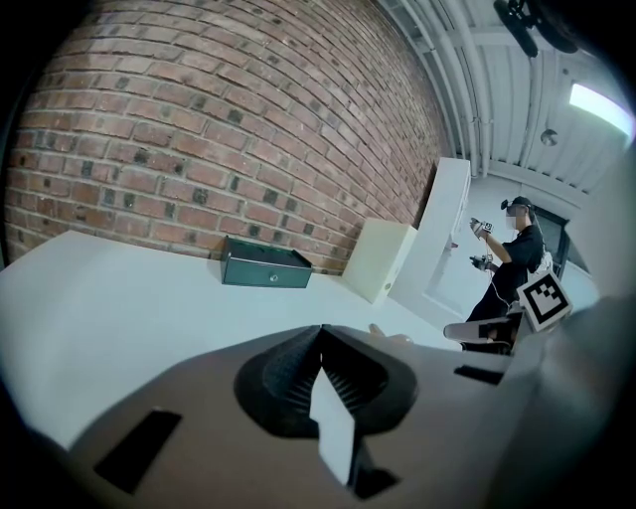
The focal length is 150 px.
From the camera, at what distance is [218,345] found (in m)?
0.172

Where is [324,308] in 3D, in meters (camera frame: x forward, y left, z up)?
(0.395, -0.014, -0.152)

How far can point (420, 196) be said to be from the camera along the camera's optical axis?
108.1 centimetres

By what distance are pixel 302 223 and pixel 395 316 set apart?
49.3 cm

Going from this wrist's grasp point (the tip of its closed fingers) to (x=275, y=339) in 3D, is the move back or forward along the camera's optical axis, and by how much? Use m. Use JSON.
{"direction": "back", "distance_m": 0.034}

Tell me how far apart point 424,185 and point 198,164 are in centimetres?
148.5

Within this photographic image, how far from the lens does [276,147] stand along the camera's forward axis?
0.391 meters

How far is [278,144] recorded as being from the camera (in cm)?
39.0

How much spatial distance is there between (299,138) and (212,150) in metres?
0.267

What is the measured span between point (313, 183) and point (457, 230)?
1.550m

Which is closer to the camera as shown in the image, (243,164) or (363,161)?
(243,164)

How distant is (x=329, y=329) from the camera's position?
0.320 feet

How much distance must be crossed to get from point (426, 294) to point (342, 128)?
4.024 ft

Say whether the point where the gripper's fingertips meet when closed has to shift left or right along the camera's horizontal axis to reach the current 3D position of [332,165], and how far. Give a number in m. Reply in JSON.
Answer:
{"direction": "right", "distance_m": 0.042}

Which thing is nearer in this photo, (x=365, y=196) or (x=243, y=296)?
(x=243, y=296)

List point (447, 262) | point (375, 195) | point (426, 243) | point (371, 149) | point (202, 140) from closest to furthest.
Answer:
point (202, 140)
point (371, 149)
point (375, 195)
point (426, 243)
point (447, 262)

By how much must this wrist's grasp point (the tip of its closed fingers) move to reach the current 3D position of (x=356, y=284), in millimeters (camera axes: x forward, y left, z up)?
(535, -156, -88)

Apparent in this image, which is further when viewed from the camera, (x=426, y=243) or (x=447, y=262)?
(x=447, y=262)

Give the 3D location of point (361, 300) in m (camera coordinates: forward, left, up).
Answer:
(0.540, -0.158, -0.180)

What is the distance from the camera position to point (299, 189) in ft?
1.608

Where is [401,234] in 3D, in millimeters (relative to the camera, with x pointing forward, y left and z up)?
(505, -302, 69)

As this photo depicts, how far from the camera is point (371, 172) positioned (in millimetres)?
653

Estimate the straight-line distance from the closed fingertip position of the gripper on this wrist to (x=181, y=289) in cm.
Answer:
30.3

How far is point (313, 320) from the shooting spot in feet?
1.069

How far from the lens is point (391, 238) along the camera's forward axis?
545mm

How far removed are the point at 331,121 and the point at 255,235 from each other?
49.2 centimetres

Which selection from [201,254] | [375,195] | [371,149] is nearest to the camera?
[201,254]
